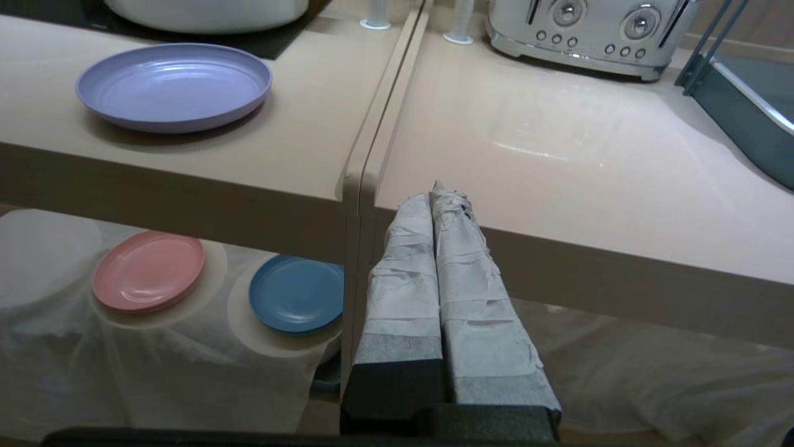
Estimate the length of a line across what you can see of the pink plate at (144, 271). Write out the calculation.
Actual span ≈ 18.8 cm
Endpoints: (95, 271), (201, 271)
Apparent span = 201 - 95 = 106 px
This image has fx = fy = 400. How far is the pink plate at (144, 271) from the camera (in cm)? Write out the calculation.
Distance = focal length · actual span / apparent span = 400 · 18.8 / 106 = 70.9 cm
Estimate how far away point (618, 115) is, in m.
0.549
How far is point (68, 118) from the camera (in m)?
0.402
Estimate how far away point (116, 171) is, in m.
0.368
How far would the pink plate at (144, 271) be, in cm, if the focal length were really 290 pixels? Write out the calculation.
Distance = focal length · actual span / apparent span = 290 · 18.8 / 106 = 51.4 cm
